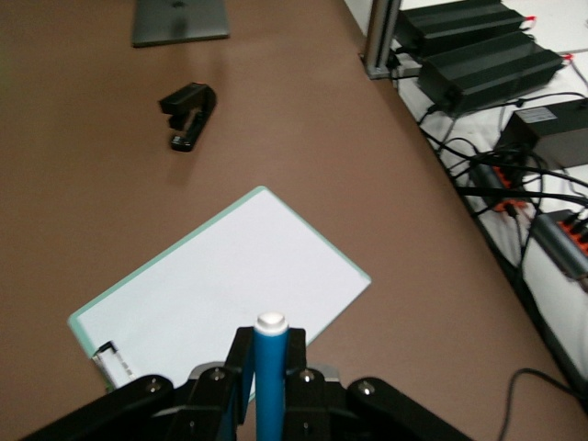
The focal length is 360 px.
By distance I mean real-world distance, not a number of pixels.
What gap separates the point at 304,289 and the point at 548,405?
0.956ft

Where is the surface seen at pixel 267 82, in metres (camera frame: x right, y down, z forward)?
(-0.056, -0.276, 0.699)

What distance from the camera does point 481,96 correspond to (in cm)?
62.8

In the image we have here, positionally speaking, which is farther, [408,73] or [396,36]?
[396,36]

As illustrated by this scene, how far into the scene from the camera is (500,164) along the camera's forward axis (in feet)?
1.645

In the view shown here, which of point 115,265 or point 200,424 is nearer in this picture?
point 200,424

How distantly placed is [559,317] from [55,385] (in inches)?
23.61

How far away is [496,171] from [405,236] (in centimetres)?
18.5

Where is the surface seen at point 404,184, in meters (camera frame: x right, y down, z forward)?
(0.169, -0.059, 0.553)

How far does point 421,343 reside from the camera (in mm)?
414

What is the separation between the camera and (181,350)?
0.405 meters

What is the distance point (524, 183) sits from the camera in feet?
1.649

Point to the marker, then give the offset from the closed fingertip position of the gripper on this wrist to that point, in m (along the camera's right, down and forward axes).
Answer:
(270,368), offset (0.000, 0.002, -0.015)

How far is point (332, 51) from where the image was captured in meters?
0.763

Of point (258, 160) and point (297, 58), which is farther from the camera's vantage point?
point (297, 58)

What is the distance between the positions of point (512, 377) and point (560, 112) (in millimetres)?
409

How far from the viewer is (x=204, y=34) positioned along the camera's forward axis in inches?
30.73

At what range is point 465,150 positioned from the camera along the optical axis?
0.599 meters
